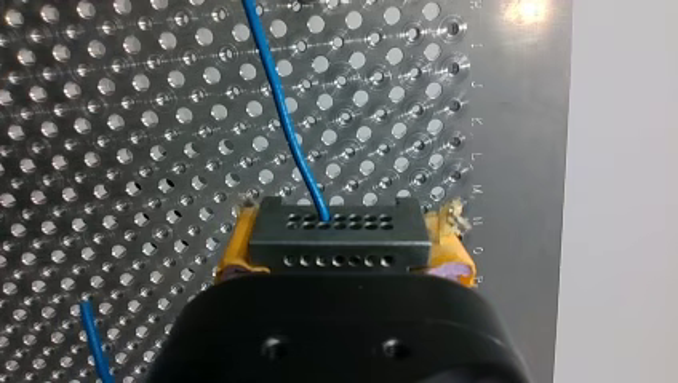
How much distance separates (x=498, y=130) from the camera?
271 mm

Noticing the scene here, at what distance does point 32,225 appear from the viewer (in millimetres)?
300

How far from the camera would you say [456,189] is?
28.3cm

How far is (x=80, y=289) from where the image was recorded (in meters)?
0.32

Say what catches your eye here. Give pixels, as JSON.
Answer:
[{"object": "connector", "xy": [331, 229]}, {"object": "blue cable", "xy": [283, 120]}]

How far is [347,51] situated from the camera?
0.849 ft

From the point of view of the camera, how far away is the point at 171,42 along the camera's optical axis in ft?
0.85

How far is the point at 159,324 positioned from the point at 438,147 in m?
0.22

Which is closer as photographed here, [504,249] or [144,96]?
[144,96]

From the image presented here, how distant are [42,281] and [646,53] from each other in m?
0.39

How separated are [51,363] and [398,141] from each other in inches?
11.25

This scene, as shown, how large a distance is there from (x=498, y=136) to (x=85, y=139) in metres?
0.24

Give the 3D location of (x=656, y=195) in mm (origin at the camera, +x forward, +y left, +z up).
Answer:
(292, -194, 1)

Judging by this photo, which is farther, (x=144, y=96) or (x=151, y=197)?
(x=151, y=197)

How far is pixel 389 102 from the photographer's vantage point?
26.7 cm

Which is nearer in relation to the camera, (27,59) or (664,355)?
(27,59)

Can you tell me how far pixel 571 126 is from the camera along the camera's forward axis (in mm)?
276

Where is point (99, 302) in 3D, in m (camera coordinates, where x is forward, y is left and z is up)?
(0.318, 0.157, -0.070)
